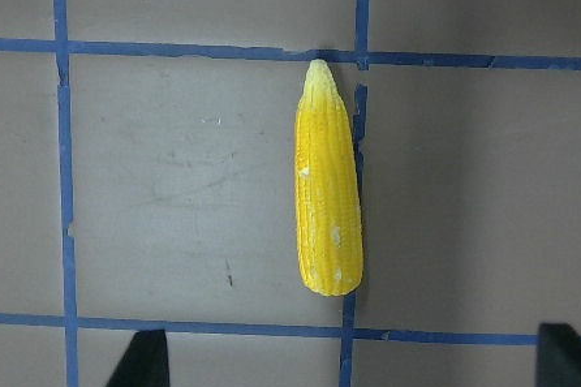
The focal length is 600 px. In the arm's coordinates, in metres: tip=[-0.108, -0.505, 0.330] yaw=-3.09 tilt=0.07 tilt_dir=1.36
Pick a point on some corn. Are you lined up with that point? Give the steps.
Corn: pixel (330, 249)
Where the gripper would land: (324, 132)
Error right in the picture: about 0.003 m
Error up in the picture: about -0.088 m
Picture right, in the arm's axes = (cos(yaw), sin(yaw)) = (cos(-3.09), sin(-3.09)) = (-0.999, -0.052)
Picture up, in the arm's axes = (-sin(yaw), cos(yaw)) = (0.052, -0.999)
Move = error right * picture right + error up * picture up = 0.003 * (-0.999, -0.052) + (-0.088) * (0.052, -0.999) = (-0.008, 0.088) m
Target = tip + move = (-0.108, -0.505) + (-0.008, 0.088) = (-0.116, -0.417) m
Distance to move = sqrt((-0.008)^2 + 0.088^2) = 0.088 m
Lined up (within 0.02 m)? 0.088 >= 0.02, so no
